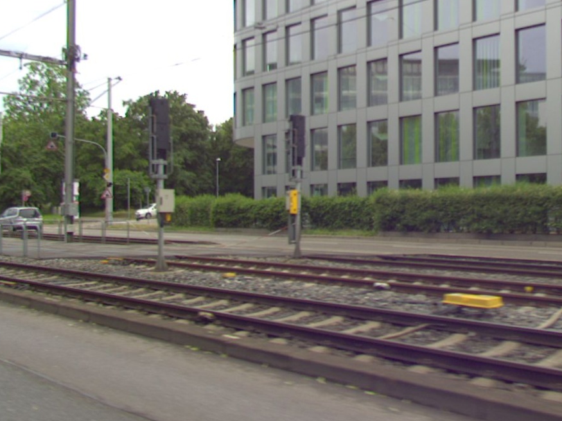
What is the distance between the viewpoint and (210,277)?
13084mm

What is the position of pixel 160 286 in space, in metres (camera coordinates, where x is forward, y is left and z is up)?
(12.24, 2.13, -1.35)

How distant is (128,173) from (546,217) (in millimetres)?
60072

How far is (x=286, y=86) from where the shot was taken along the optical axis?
143ft

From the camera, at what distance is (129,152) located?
256ft

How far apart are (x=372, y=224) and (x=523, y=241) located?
30.1 ft

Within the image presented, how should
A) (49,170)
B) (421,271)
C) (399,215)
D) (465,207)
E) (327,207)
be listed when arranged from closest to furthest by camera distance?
(421,271) → (465,207) → (399,215) → (327,207) → (49,170)

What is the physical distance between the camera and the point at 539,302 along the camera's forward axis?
27.7 ft

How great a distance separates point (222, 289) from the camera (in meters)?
11.7

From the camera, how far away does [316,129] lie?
41.2 metres

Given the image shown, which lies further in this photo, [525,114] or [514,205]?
[525,114]

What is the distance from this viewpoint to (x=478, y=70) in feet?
106

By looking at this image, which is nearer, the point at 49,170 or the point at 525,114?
the point at 525,114

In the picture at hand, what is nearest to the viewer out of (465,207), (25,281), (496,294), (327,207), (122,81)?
(496,294)

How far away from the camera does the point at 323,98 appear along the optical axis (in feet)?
151

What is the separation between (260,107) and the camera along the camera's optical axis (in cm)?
4552

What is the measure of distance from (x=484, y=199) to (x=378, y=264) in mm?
9508

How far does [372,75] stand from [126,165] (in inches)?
1913

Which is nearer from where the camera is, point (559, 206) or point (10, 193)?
point (559, 206)

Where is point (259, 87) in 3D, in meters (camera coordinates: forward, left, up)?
(45.57, 1.34, 8.37)

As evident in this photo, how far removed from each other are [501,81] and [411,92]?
6532mm

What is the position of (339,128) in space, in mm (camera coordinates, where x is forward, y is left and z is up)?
(39720, -3705, 4997)

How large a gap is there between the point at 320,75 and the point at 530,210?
2216 cm
